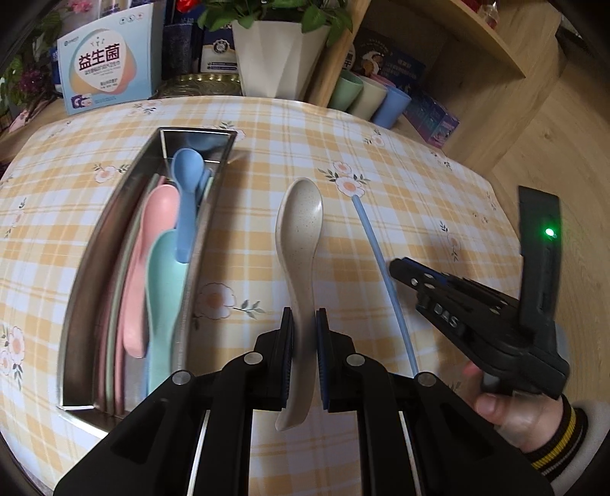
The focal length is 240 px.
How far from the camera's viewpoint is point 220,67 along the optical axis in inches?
17.86

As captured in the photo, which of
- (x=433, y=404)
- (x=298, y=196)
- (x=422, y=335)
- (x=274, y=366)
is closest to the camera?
(x=433, y=404)

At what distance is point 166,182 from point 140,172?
3.4cm

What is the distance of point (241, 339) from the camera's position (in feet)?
0.53

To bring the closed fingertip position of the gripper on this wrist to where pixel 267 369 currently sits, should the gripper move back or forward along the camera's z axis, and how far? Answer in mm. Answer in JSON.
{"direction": "back", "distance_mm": 59}

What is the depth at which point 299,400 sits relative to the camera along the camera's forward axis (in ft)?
0.32

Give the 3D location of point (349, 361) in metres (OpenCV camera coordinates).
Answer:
(0.016, 0.037, 0.073)

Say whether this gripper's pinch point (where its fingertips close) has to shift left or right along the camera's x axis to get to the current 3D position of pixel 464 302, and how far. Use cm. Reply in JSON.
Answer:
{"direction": "right", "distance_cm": 9.9}

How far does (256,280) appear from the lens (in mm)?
189

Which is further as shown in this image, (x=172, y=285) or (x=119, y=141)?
(x=119, y=141)

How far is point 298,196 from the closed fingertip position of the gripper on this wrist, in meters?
0.07

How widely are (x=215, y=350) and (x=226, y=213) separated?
0.13m

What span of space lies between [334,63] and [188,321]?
0.41 metres

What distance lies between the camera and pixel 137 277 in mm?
140

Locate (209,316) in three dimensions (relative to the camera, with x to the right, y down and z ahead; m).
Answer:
(-0.071, 0.047, 0.163)

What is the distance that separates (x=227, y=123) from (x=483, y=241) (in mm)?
472

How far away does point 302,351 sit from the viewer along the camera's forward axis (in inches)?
4.19

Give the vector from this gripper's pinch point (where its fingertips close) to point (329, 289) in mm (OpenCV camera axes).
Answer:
(23, -4, 72)

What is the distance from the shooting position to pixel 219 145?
0.749 ft

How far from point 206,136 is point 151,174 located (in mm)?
74

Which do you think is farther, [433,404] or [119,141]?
[119,141]

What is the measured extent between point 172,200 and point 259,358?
0.550 feet

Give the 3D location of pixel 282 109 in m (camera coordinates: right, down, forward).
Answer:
(-0.035, -0.240, 0.338)

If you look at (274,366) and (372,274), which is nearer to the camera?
(274,366)

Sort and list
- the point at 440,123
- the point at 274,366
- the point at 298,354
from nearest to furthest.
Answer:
the point at 274,366, the point at 298,354, the point at 440,123

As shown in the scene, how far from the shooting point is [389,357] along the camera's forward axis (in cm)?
18.3

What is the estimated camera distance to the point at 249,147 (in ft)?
0.91
